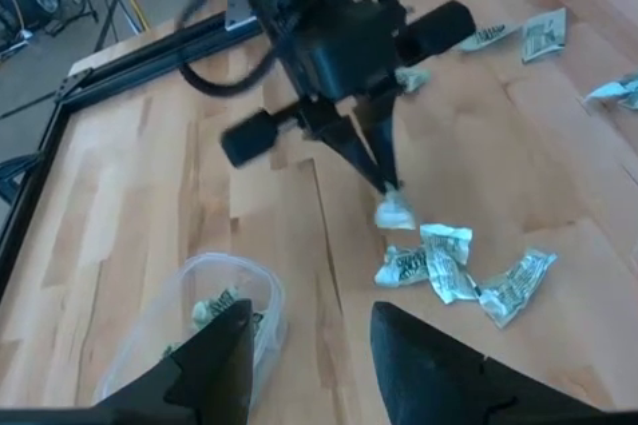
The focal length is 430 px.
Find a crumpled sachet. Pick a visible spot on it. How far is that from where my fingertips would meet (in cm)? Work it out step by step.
Where the fingertips would meet: pixel (314, 320), depth ≈ 11.0 cm
Crumpled sachet: pixel (393, 211), depth ≈ 32.4 cm
Forward = object depth − fingertip depth = 32.4 − 11.0 = 21.4 cm
Right of the fingertips ≈ 7.9 cm
Down from the fingertips ≈ -4.4 cm
Straight-line distance = √(forward² + right² + down²) = √(21.4² + 7.9² + (-4.4)²) = 23.2 cm
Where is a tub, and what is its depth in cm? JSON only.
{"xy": [244, 282], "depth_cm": 35.5}
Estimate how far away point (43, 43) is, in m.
3.620
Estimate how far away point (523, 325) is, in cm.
25.9
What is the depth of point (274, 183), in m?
0.410
